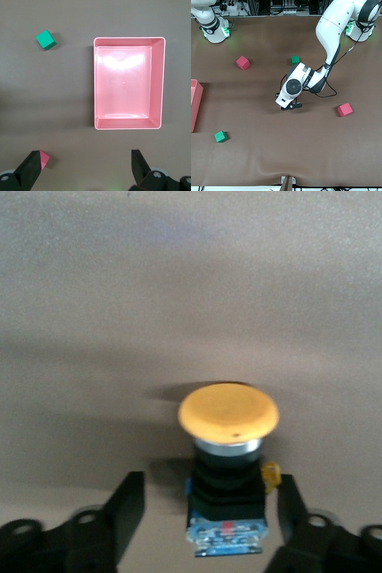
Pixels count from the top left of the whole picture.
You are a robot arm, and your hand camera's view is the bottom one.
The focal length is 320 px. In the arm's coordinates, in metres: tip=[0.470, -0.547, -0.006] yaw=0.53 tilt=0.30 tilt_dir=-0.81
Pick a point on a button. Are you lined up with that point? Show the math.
Button: pixel (228, 450)
Spot straight below the gripper: (210, 499)
Gap right in the image ≈ 0.009 m
Gap up in the image ≈ 0.053 m
Image right, in the arm's axes = (cos(yaw), sin(yaw)) = (cos(0.53), sin(0.53)) = (0.863, 0.506)
Image up, in the arm's axes = (-sin(yaw), cos(yaw)) = (-0.506, 0.863)
Move = gap right × image right + gap up × image up = 0.009 × (0.863, 0.506) + 0.053 × (-0.506, 0.863) = (-0.019, 0.050) m
New position = tip + move = (0.470, -0.547) + (-0.019, 0.050) = (0.451, -0.497) m
Length of the move = √((-0.019)² + 0.050²) = 0.053 m
Lined up (within 0.02 m)? 0.053 ≥ 0.02, so no
